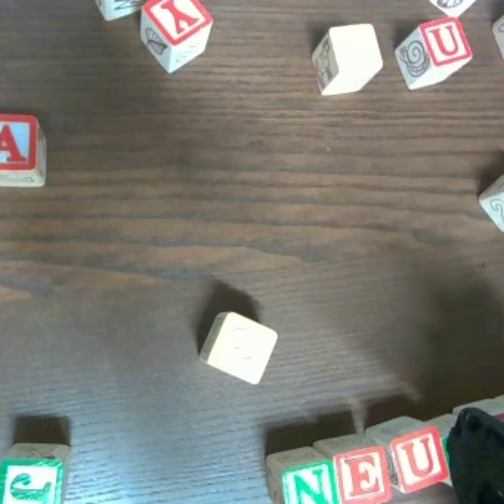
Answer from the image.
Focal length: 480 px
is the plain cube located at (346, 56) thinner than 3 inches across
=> yes
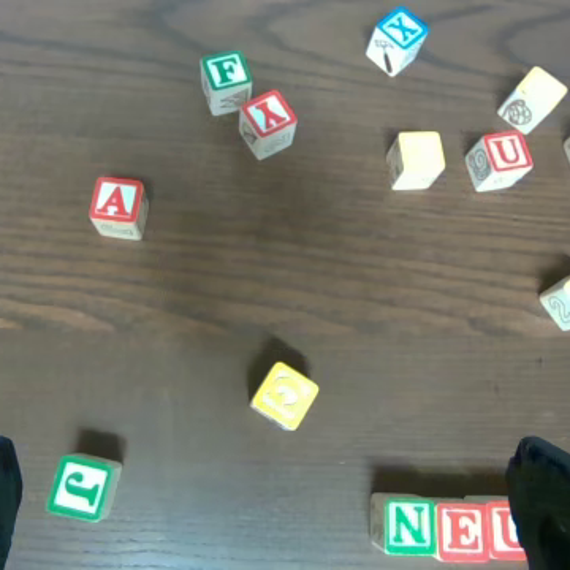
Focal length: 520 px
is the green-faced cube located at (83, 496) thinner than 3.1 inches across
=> yes
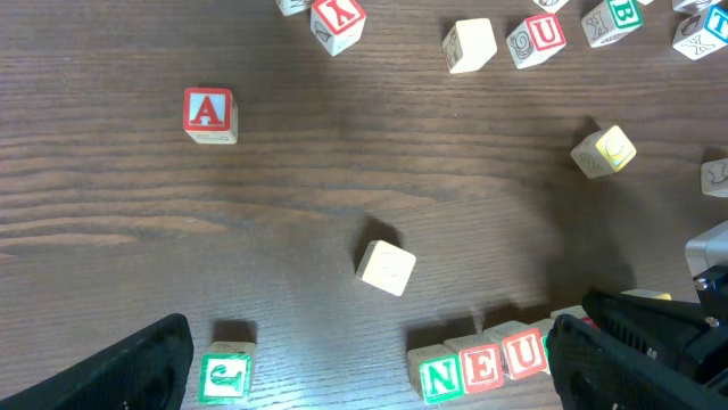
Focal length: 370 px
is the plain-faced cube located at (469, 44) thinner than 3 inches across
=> yes
